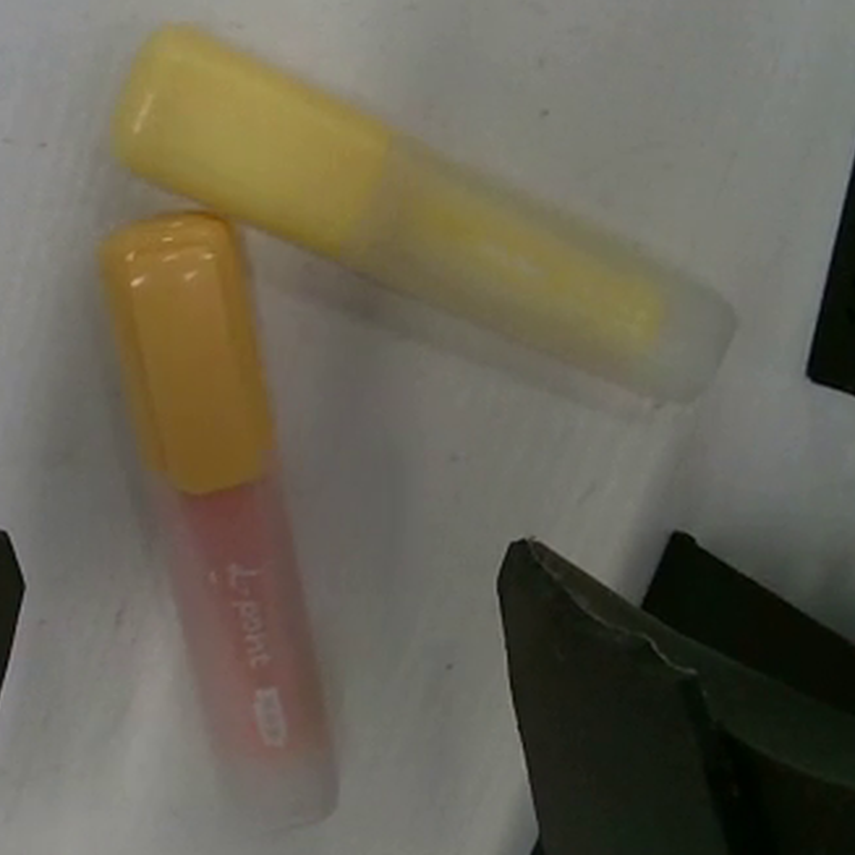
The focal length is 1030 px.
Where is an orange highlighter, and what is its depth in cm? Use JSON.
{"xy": [173, 270], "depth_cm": 16.2}
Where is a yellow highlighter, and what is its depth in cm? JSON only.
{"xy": [231, 134], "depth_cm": 15.9}
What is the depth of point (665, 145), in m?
0.190
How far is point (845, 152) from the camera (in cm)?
19.7
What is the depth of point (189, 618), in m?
0.190
